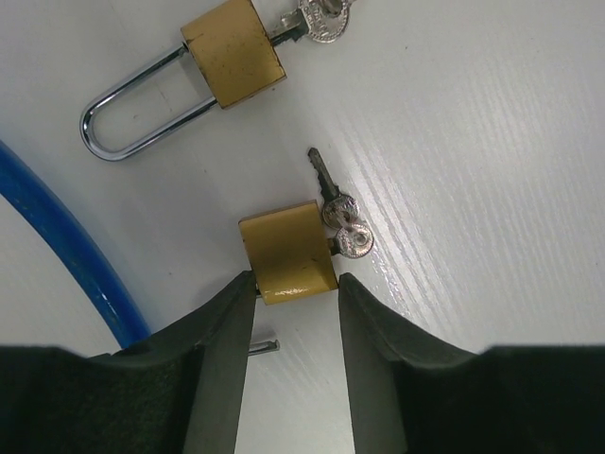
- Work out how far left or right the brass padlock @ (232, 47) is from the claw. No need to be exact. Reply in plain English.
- Compared with the fingertips, the brass padlock @ (232, 47) sits off to the side by 2 centimeters to the left.
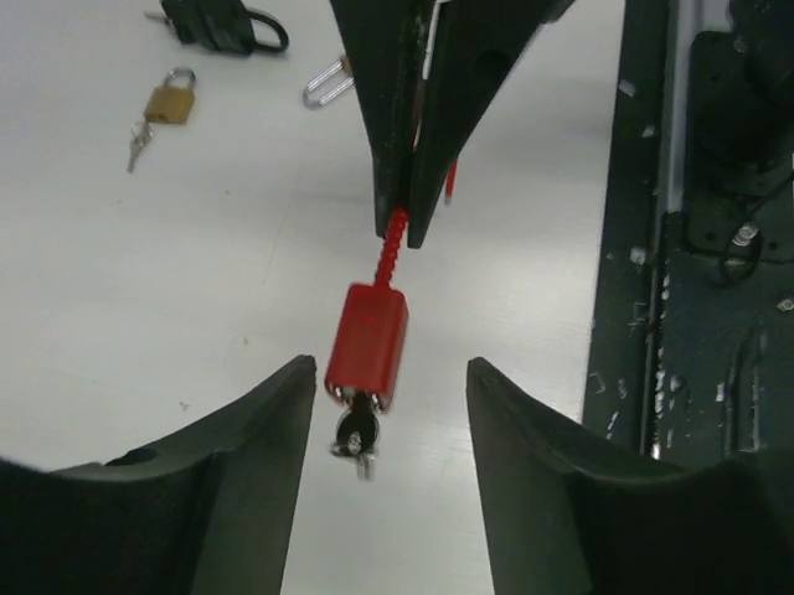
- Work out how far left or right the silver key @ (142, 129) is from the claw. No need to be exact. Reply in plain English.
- Compared with the fingertips, the silver key @ (142, 129) sits off to the side by 22 centimeters to the left.
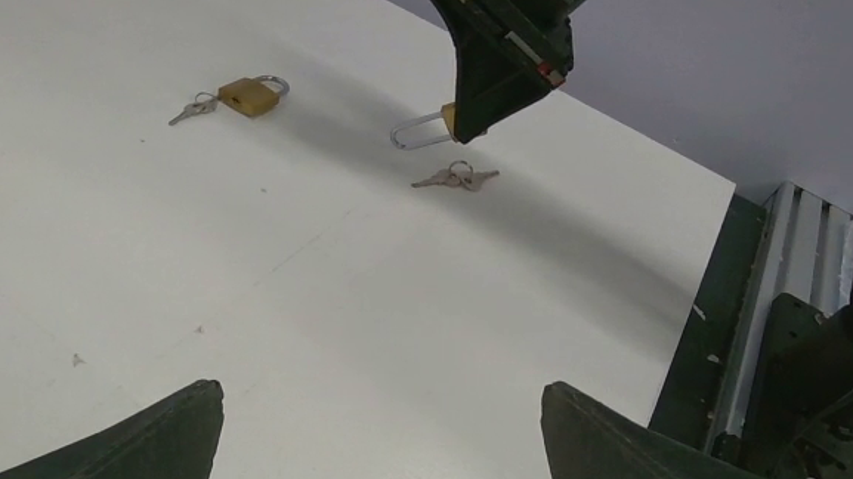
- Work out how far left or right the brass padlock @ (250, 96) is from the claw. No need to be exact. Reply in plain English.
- Compared with the fingertips, the brass padlock @ (250, 96) sits off to the side by 11 centimeters to the left.
